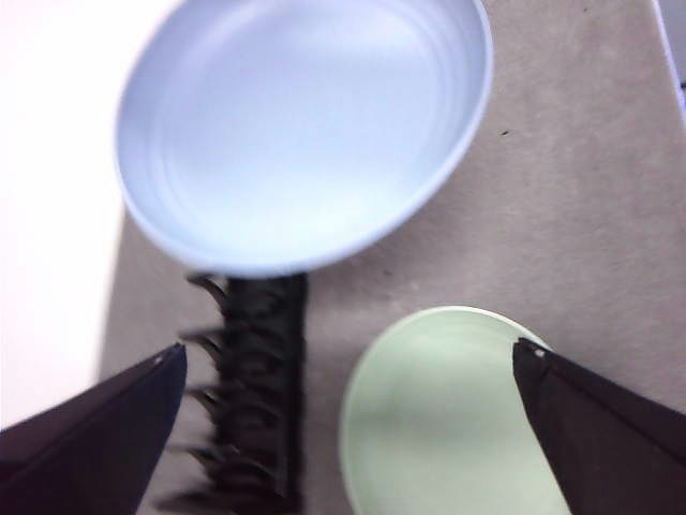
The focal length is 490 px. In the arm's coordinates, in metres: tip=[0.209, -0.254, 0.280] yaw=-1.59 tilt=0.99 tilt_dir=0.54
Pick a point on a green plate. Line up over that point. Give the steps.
Green plate: at (440, 439)
Where the gripper would land: (609, 430)
Error right in the picture ≈ -0.124 m
Error up in the picture ≈ 0.000 m
Picture right, in the arm's axes = (cos(yaw), sin(yaw)) = (cos(-1.59), sin(-1.59)) = (-0.019, -1.000)
Picture up, in the arm's axes = (-sin(yaw), cos(yaw)) = (1.000, -0.019)
Move = error right × picture right + error up × picture up = -0.124 × (-0.019, -1.000) + 0.000 × (1.000, -0.019) = (0.002, 0.124) m
New position = tip + move = (0.209, -0.254) + (0.002, 0.124) = (0.211, -0.130) m
Length of the move = √(0.002² + 0.124²) = 0.124 m
Lined up before the move (within 0.02 m)? 0.124 ≥ 0.02, so no
